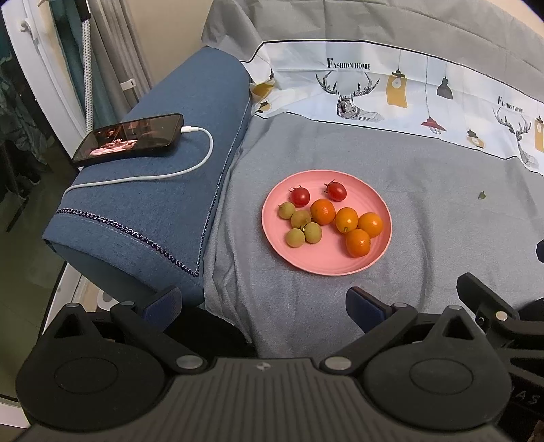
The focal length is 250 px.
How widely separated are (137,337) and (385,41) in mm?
778

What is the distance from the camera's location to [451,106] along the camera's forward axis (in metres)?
0.54

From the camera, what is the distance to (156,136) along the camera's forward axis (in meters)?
0.29

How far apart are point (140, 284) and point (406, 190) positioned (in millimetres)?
455

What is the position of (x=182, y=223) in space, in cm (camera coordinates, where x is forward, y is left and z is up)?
(29.2, 10.0, 0.4)

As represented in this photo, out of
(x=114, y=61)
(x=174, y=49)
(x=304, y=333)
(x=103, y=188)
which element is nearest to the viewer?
(x=103, y=188)

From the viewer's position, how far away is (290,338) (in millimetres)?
301

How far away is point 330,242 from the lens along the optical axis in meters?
0.36

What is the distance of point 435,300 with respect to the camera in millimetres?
291

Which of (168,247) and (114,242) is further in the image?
(168,247)

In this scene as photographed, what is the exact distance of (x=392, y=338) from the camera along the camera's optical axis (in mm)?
69

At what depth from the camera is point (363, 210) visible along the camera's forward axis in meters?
0.39

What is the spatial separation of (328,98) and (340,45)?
168 mm

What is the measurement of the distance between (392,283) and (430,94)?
0.61 meters

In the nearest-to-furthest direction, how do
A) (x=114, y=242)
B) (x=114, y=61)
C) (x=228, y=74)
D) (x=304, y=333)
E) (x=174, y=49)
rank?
1. (x=114, y=242)
2. (x=304, y=333)
3. (x=228, y=74)
4. (x=114, y=61)
5. (x=174, y=49)

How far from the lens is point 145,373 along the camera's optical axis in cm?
5.1

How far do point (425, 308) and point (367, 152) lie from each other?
0.34 meters

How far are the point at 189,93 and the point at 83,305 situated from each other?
36.63 inches

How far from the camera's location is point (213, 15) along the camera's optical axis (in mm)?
510

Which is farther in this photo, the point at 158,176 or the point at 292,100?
the point at 292,100

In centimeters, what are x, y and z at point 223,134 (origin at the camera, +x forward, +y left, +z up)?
(42.7, 7.4, 16.6)

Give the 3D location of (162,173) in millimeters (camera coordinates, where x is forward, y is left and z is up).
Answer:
(280, 123, 65)

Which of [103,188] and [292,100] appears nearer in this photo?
[103,188]
